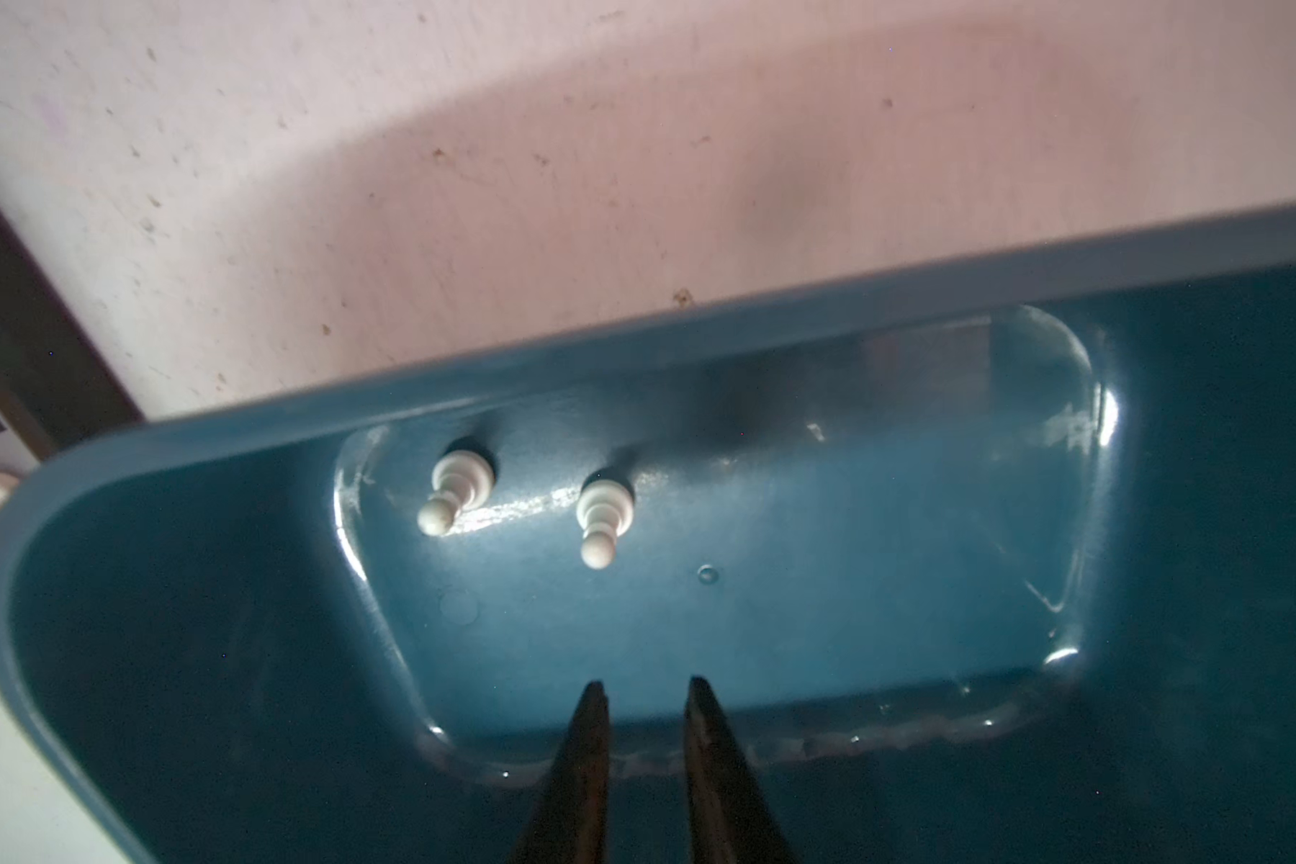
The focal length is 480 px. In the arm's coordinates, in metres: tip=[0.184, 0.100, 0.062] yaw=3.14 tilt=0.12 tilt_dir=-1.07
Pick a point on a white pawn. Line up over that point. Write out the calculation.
White pawn: pixel (461, 478)
Spot straight below the gripper: (644, 549)
Gap right in the picture ~ -0.047 m
Gap up in the picture ~ 0.024 m
Picture right, in the arm's axes = (cos(yaw), sin(yaw)) = (cos(3.14), sin(3.14)) = (-1.000, 0.002)
Picture up, in the arm's axes = (-sin(yaw), cos(yaw)) = (-0.002, -1.000)
Move = gap right * picture right + gap up * picture up = -0.047 * (-1.000, 0.002) + 0.024 * (-0.002, -1.000) = (0.047, -0.024) m
Goal = tip + move = (0.184, 0.100) + (0.047, -0.024) = (0.231, 0.076) m
Distance to move = sqrt(0.047**2 + (-0.024)**2) = 0.053 m
Lined up before moving (within 0.02 m)? 0.053 >= 0.02, so no
